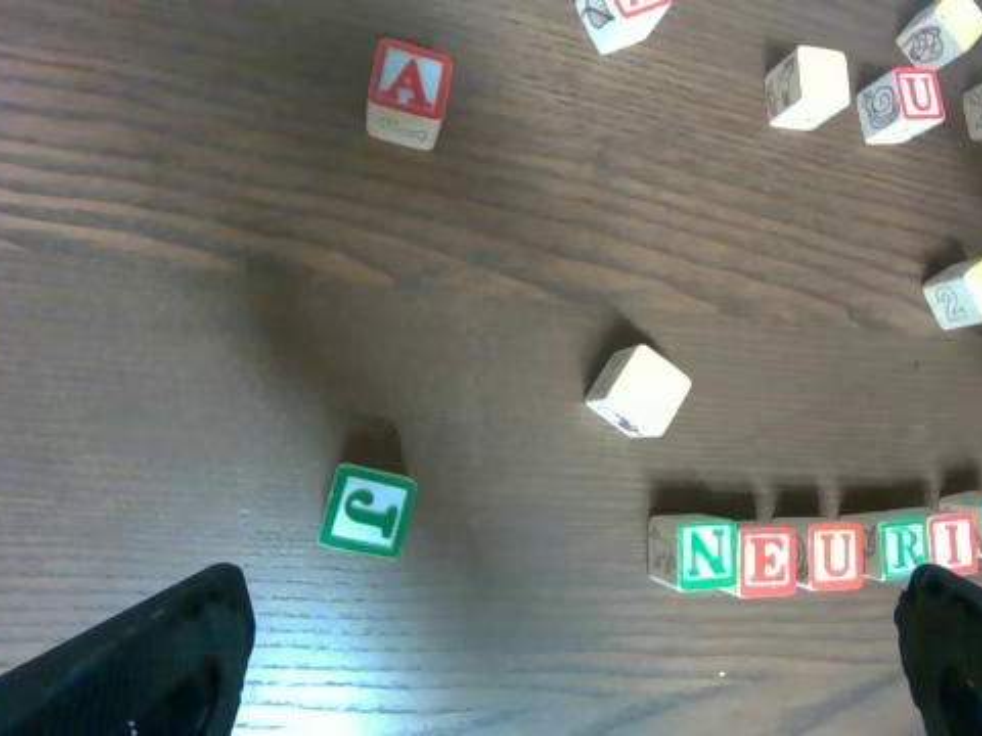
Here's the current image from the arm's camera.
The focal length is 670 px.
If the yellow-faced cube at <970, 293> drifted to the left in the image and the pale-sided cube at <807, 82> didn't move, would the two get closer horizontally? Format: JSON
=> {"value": "yes"}
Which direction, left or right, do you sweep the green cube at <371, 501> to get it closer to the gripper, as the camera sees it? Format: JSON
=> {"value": "right"}
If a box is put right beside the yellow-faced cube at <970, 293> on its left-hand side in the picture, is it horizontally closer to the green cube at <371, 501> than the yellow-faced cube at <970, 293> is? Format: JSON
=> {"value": "yes"}
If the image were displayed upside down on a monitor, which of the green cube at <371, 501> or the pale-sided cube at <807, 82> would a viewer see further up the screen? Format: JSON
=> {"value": "the green cube"}
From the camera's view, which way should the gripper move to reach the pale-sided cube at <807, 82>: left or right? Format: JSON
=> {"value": "right"}
